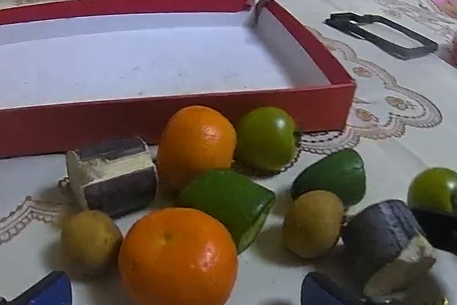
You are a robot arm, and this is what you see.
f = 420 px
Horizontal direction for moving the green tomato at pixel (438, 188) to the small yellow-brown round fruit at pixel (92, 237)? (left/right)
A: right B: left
B
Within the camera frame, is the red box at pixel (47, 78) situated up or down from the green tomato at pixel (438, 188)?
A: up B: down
A
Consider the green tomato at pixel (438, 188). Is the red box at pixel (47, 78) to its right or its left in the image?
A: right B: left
B
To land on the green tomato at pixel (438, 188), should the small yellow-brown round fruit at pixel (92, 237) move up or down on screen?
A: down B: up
B
